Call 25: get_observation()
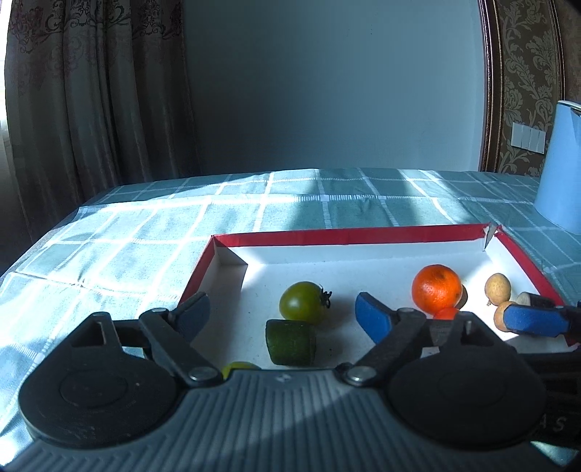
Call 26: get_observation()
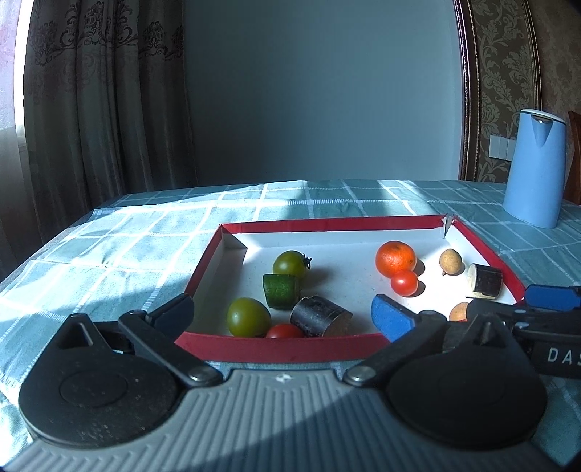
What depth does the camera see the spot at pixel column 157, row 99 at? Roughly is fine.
Somewhere near 998 millimeters.
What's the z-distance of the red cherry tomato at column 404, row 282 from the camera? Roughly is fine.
Around 238 millimeters.
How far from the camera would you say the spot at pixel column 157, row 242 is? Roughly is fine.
About 373 millimeters from the camera.
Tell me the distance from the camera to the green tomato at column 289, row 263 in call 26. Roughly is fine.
258 millimeters from the camera.
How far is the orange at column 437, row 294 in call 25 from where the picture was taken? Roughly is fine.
Depth: 180 millimeters.
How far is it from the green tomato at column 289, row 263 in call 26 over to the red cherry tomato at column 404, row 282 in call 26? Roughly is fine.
The distance is about 113 millimeters.
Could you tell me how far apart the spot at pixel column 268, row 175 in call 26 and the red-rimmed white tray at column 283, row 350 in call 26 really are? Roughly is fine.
I get 1113 millimeters.
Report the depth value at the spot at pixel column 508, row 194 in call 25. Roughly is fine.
Somewhere near 410 millimeters.
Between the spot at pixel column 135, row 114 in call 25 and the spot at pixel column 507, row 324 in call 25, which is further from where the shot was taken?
It would be the spot at pixel column 135, row 114 in call 25.
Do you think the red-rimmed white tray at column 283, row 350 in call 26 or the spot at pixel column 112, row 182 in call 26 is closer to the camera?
The red-rimmed white tray at column 283, row 350 in call 26 is nearer the lens.
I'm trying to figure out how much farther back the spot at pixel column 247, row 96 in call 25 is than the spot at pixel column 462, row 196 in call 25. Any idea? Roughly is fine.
I'd say 633 millimeters.
